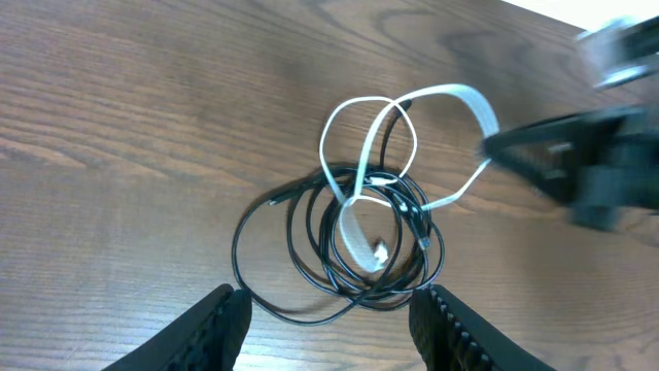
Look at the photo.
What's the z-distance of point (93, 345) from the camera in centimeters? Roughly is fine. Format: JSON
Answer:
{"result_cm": 30}
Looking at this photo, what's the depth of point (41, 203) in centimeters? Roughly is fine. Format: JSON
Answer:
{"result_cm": 30}
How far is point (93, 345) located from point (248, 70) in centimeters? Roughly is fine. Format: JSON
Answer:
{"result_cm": 31}
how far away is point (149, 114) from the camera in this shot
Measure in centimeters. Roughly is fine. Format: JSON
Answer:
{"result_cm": 34}
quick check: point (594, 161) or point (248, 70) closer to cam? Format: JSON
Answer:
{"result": "point (594, 161)"}
